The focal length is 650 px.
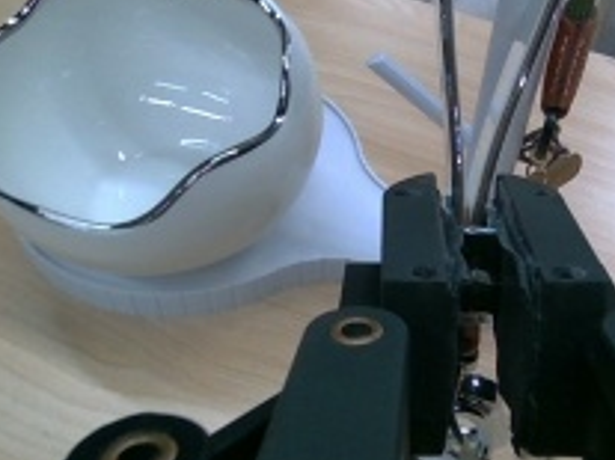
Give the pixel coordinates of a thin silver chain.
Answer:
(447, 19)

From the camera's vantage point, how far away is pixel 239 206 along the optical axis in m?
0.236

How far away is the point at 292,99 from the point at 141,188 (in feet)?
0.349

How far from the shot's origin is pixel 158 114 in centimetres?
30.5

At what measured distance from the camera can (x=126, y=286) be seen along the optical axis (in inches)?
11.08

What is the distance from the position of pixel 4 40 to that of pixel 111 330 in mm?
123

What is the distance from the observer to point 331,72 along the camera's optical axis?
1.335ft

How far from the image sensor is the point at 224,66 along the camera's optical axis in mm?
291

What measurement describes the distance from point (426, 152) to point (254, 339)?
14.6 cm

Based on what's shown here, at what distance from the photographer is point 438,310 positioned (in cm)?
7.5

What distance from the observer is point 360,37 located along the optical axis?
1.426ft

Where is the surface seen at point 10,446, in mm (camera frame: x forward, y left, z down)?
(252, 103, 76)

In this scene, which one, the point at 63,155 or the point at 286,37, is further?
the point at 63,155

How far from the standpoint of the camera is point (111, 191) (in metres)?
0.310

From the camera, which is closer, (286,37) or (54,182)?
(286,37)

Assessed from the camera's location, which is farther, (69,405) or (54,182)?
(54,182)

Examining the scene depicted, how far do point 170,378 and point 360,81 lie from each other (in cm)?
21.9

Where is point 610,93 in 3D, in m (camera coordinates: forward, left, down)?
(0.393, -0.198, -0.089)
